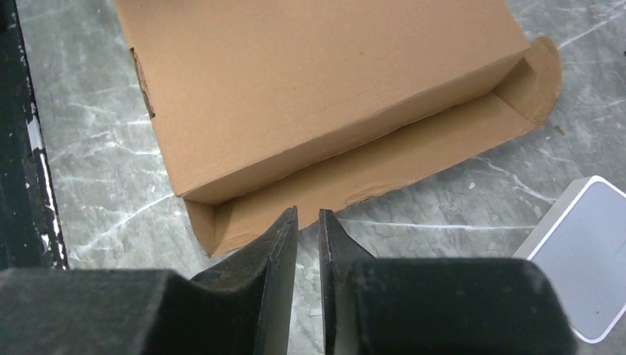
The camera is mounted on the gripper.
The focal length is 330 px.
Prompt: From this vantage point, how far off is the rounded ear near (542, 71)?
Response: It's 9 inches away.

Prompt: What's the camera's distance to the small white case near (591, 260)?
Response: 9 inches or so.

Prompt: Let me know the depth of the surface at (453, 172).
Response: That's 11 inches.

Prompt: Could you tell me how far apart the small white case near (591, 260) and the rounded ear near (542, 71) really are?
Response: Around 6 inches.

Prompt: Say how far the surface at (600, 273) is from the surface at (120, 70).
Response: Straight line: 17 inches.

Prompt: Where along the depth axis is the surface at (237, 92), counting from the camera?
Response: Looks like 9 inches.

